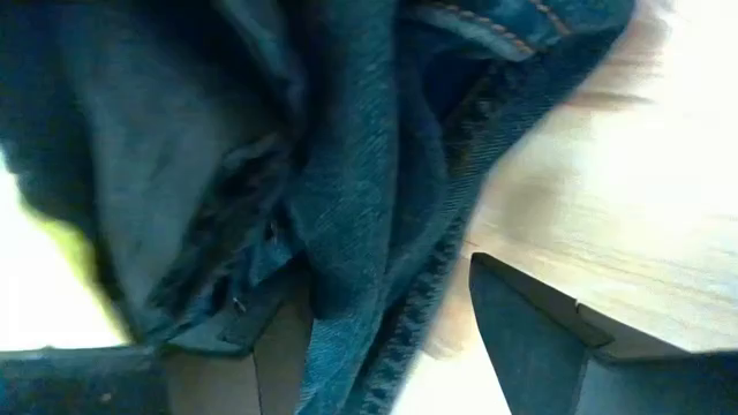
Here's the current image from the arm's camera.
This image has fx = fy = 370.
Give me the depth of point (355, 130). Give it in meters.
The depth of point (355, 130) is 0.078 meters.
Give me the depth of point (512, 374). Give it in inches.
The z-distance from the camera to point (512, 374) is 3.3 inches.
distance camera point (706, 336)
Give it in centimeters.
Relative to the camera, point (706, 336) sits at a depth of 8.4 centimeters.
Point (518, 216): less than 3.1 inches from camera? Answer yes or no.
No
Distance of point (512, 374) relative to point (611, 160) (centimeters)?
The direct distance between point (611, 160) and point (512, 374) works out to 5.9 centimeters.
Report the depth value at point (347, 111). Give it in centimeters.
The camera is separated from point (347, 111) by 7.7 centimeters.
